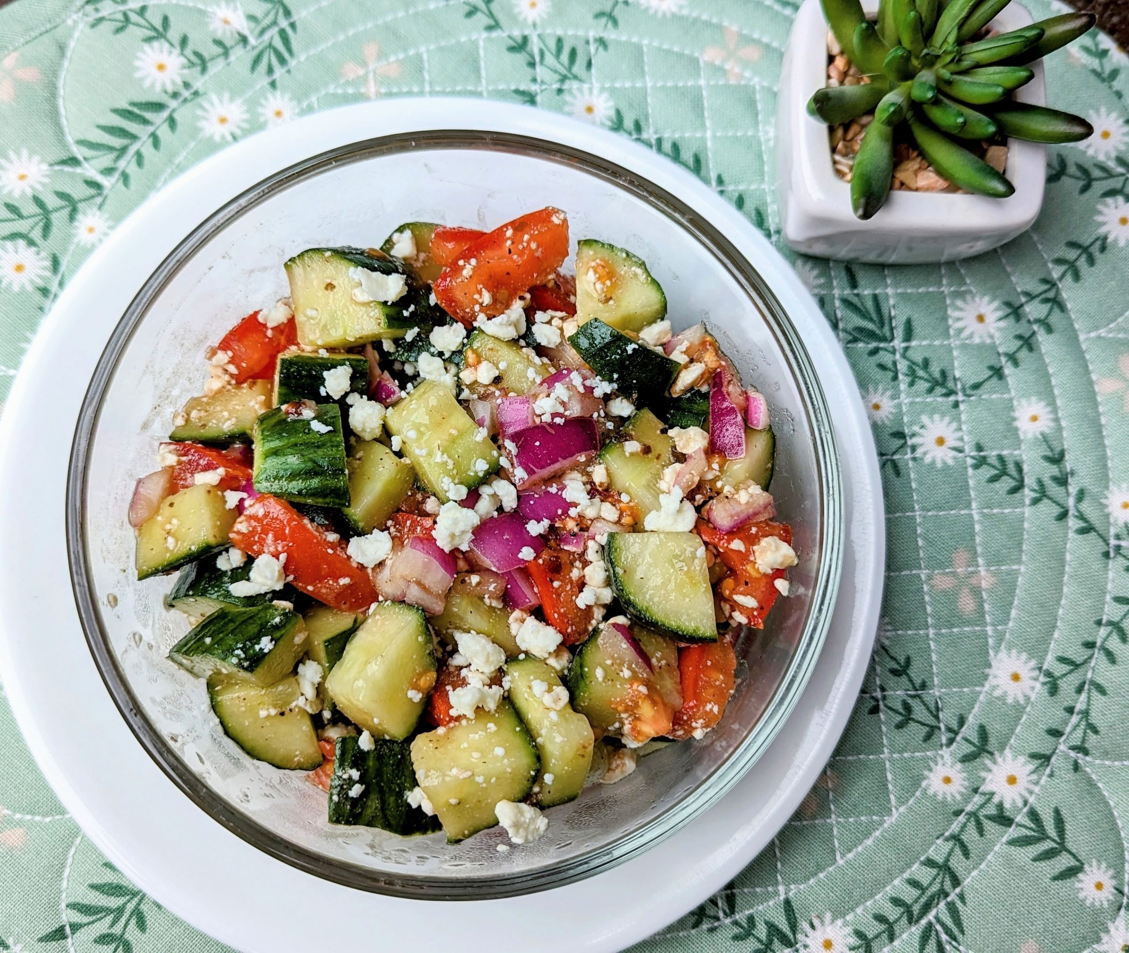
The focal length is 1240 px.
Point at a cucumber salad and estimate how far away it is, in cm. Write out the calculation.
Position in the image: (463, 525)
Endpoints: (170, 606), (770, 430)
Size in pixels = √((770 − 170)² + (606 − 430)²) = 625 px
Actual size ≈ 12.9 cm
Depth = focal length × actual size / size in pixels = 1240 × 12.9 / 625 = 25.6 cm
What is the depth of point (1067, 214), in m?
0.32
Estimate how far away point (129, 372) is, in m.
0.28
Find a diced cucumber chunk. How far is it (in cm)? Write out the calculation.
Position in the image: (551, 732)
Endpoints: (525, 658), (575, 797)
Size in pixels = √((575 − 525)² + (797 − 658)²) = 148 px
Actual size ≈ 2.9 cm
Depth = focal length × actual size / size in pixels = 1240 × 2.9 / 148 = 24.3 cm
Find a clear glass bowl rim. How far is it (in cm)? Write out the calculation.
Position in the image: (631, 835)
Endpoints: (78, 609), (835, 468)
Size in pixels = √((835 − 78)² + (609 − 468)²) = 770 px
Actual size ≈ 16.8 cm
Depth = focal length × actual size / size in pixels = 1240 × 16.8 / 770 = 27.1 cm
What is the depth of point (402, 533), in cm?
25.7
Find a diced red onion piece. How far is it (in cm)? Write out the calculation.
Position in the image: (725, 421)
Endpoints: (715, 371), (733, 459)
Size in pixels = √((733 − 715)² + (459 − 371)²) = 90 px
Actual size ≈ 1.9 cm
Depth = focal length × actual size / size in pixels = 1240 × 1.9 / 90 = 26.2 cm
